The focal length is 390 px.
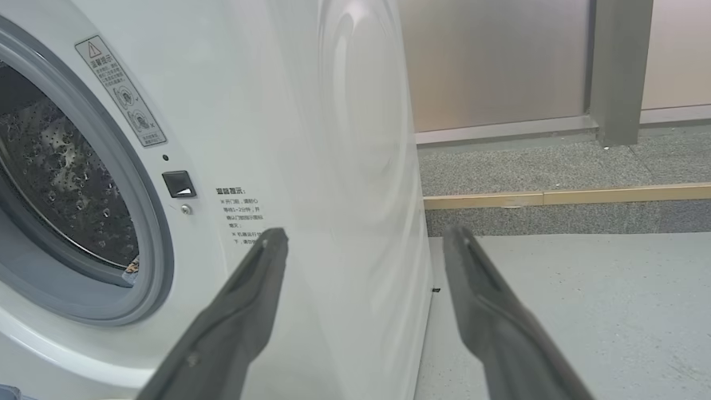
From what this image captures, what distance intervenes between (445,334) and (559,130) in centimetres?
67.8

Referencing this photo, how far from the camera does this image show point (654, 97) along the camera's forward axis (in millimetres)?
1011

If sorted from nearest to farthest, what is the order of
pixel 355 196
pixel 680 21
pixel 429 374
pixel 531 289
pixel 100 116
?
pixel 100 116 < pixel 355 196 < pixel 429 374 < pixel 531 289 < pixel 680 21

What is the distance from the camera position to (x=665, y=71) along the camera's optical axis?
97.3 cm

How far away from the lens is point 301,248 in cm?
28.6

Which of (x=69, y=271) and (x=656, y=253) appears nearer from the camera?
(x=69, y=271)

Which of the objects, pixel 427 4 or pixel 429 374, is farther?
pixel 427 4

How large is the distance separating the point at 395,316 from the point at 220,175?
0.347 meters

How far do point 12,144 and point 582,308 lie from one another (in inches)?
36.62

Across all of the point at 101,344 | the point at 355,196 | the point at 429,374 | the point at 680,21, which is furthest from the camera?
the point at 680,21

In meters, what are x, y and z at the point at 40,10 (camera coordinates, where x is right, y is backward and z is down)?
(-0.221, -0.265, -0.132)

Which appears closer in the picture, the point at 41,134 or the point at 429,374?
the point at 41,134

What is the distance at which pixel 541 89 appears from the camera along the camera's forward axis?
1085 millimetres

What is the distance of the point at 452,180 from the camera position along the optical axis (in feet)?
3.366

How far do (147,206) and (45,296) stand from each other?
0.868 feet

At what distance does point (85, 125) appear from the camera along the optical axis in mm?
300

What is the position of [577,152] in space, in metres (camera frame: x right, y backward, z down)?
(0.587, -1.015, -0.127)

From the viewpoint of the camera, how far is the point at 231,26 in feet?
0.724

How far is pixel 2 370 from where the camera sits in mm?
559

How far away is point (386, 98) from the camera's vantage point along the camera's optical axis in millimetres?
505

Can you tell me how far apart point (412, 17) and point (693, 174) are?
0.783 metres

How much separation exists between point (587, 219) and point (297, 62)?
2.812 feet

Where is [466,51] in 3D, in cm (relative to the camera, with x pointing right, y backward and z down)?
(31.2, -108.0, -41.9)
